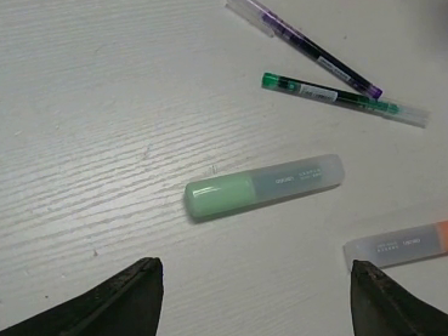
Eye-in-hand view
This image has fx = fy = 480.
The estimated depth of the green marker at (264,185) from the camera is 33.1 centimeters.
